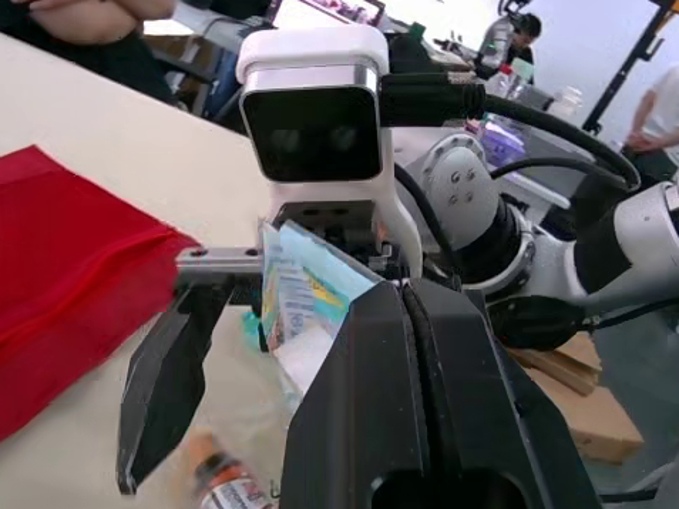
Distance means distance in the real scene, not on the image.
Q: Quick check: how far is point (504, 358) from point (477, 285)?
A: 28.1 centimetres
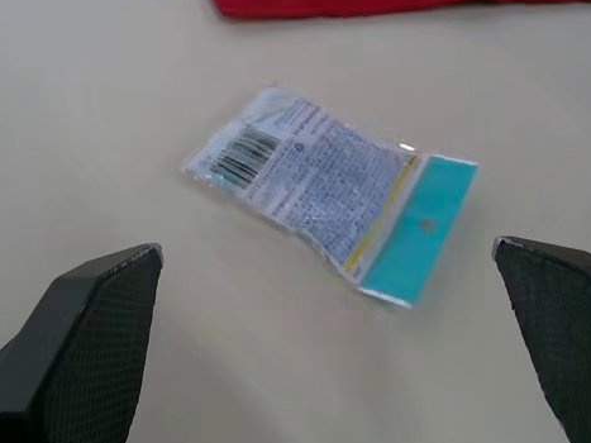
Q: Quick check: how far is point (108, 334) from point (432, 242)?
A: 13.0 centimetres
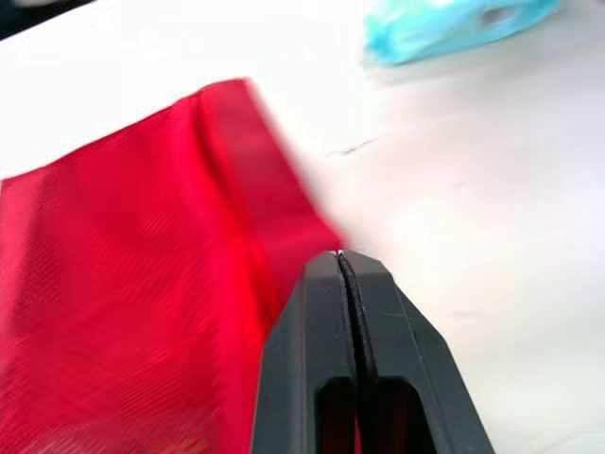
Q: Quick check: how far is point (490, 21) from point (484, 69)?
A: 2.7 centimetres
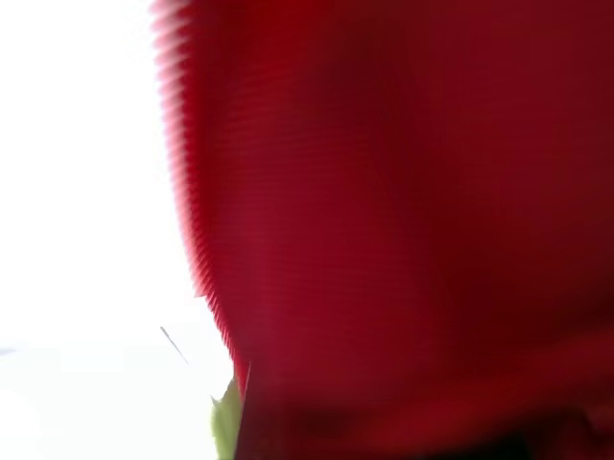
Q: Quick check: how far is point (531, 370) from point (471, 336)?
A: 1.7 centimetres
